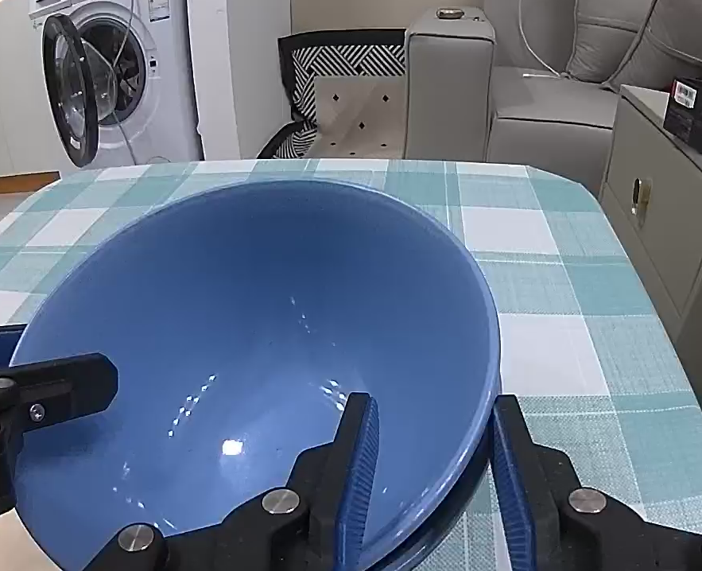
Which of the two, the spot at pixel [555, 52] or the spot at pixel [108, 512], is further from the camera? The spot at pixel [555, 52].
Who's closer to the camera, the spot at pixel [394, 312] or the spot at pixel [498, 13]? The spot at pixel [394, 312].
Is the spot at pixel [388, 4] nearer to the camera than the spot at pixel [313, 197], or the other way round? The spot at pixel [313, 197].
How far back from the lens is the spot at pixel [133, 161]? Roughly is fine. Say it as you would aloud. One hundred forty-five centimetres.
Give the 3D distance separating the spot at pixel [108, 512] and the spot at pixel [498, 13]. Roughly is fine. Say it as you would aloud. One hundred sixty-three centimetres.
